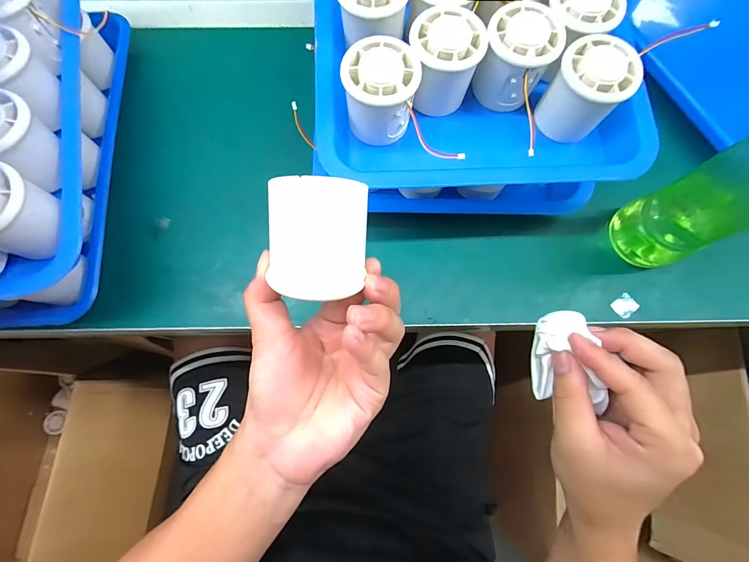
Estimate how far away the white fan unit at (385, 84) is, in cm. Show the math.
Opposite edges: (380, 35), (380, 146)
True size ≈ 8.7 cm
Apparent size = 146 - 35 = 111 px
Focal length ≈ 350 px
Depth = focal length · true size / apparent size = 350 · 8.7 / 111 = 27.4 cm
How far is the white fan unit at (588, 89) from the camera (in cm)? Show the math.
Opposite edges: (540, 132), (628, 43)
True size ≈ 10.0 cm
Apparent size = √((628 - 540)² + (132 - 43)²) = 125 px
Depth = focal length · true size / apparent size = 350 · 10.0 / 125 = 28.0 cm
